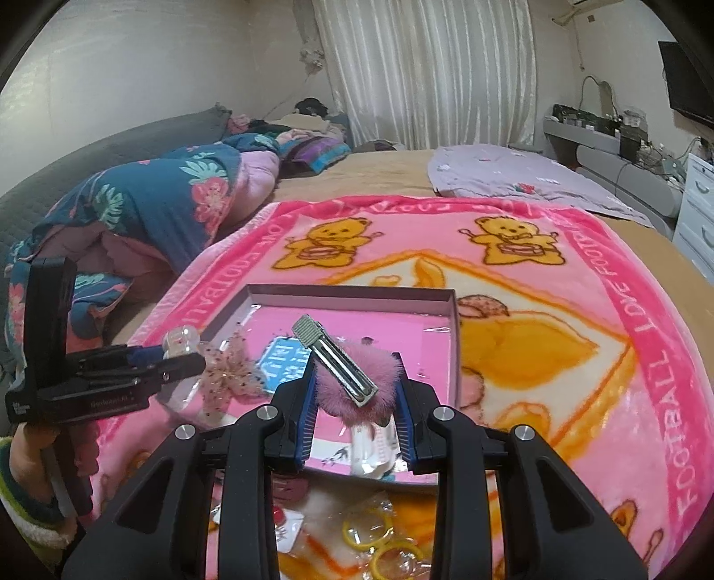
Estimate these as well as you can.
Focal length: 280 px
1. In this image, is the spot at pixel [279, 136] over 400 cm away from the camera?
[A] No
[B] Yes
A
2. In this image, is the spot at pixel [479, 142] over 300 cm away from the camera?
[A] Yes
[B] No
B
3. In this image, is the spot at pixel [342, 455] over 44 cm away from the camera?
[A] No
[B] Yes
A
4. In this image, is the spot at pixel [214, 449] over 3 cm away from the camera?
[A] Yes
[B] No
A
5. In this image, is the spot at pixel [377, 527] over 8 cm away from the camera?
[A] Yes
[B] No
A
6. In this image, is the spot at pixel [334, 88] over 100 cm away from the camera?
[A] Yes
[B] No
A
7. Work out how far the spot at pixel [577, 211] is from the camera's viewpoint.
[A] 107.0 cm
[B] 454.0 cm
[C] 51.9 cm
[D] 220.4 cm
C
